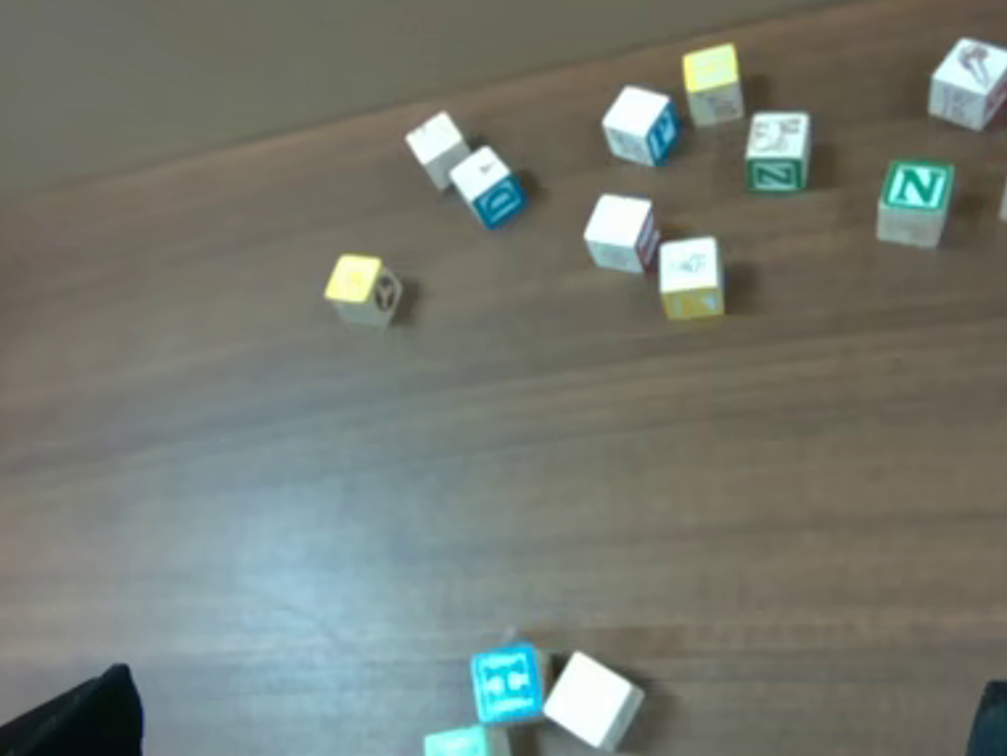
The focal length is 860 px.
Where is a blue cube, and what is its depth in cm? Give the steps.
Pixel: (514, 670)
Endpoints: (510, 646), (510, 722)
Size in the image = 722 - 646 = 76 px
True size ~ 3.3 cm
Depth = focal length * true size / size in the image = 860 * 3.3 / 76 = 37.3 cm
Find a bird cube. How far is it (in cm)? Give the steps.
Pixel: (976, 70)
Endpoints: (934, 71), (1004, 94)
Size in the image = sqrt((1004 - 934)**2 + (94 - 71)**2) = 74 px
True size ~ 3.7 cm
Depth = focal length * true size / size in the image = 860 * 3.7 / 74 = 43.0 cm
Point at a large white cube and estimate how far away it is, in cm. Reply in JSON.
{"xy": [437, 144], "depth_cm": 54.0}
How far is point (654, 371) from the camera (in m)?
0.460
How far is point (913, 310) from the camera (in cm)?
43.0
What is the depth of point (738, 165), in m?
0.501
